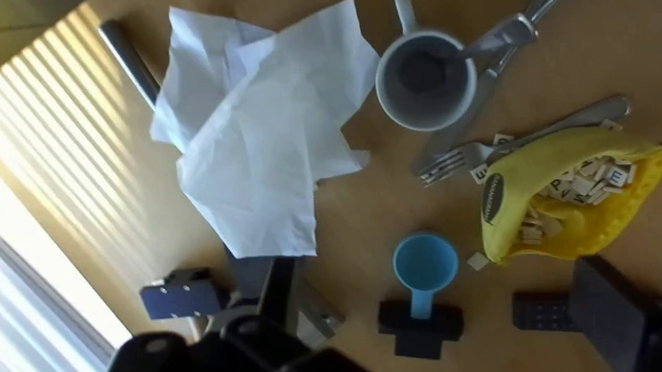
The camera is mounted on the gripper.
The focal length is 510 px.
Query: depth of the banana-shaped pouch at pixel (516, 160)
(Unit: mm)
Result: 507 millimeters
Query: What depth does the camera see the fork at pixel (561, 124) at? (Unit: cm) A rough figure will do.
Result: 51 centimeters
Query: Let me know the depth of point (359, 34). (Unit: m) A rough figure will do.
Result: 0.50 meters
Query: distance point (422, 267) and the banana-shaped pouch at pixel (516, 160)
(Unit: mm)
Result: 161 millimeters
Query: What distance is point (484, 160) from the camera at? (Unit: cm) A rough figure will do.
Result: 53 centimeters
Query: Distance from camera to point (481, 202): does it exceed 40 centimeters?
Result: yes
